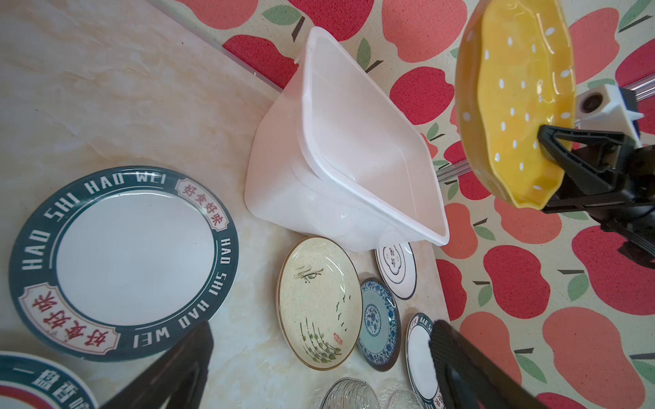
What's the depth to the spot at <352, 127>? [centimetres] ~45 centimetres
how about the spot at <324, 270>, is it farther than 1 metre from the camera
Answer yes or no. no
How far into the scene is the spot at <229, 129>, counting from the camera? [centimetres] ~37 centimetres
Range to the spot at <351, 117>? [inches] ~17 inches
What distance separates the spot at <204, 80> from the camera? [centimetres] ~37 centimetres
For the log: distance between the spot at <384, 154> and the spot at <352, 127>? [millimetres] ~107 millimetres
